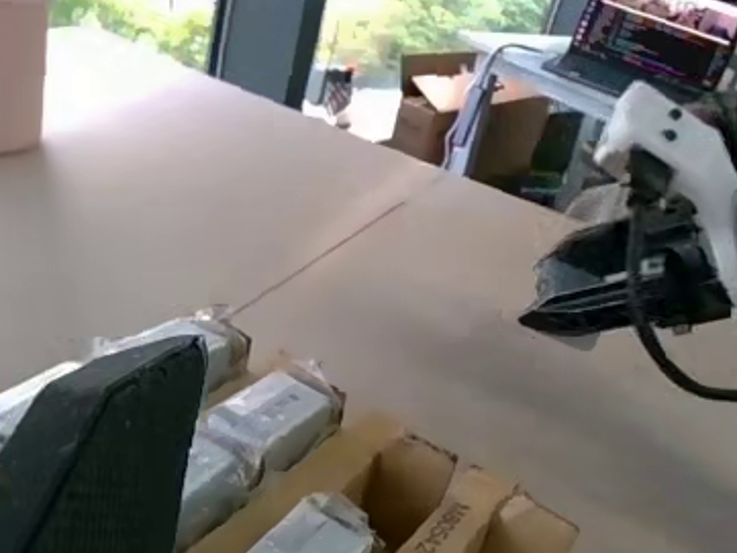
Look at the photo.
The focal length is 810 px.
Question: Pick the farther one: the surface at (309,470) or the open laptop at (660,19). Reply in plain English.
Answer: The open laptop at (660,19), it's more distant.

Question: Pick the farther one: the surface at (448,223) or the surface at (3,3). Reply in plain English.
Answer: The surface at (448,223), it's more distant.

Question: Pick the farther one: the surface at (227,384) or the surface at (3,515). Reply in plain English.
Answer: The surface at (227,384), it's more distant.

